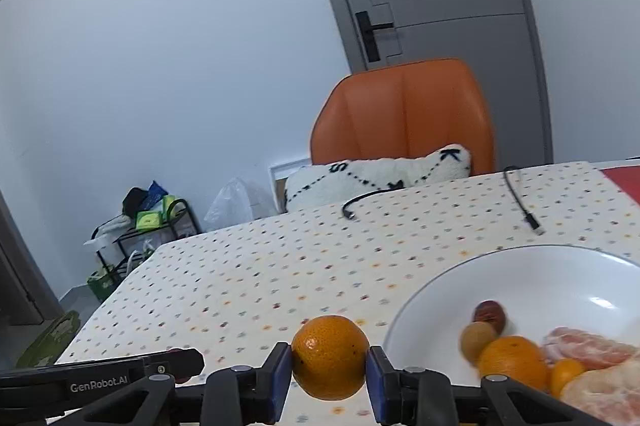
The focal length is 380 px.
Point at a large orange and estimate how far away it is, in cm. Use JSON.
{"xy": [330, 347], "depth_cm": 13.6}
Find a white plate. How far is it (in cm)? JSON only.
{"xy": [547, 287], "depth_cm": 25.2}
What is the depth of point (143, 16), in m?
1.431
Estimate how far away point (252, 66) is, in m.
1.555
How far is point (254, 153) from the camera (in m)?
1.775
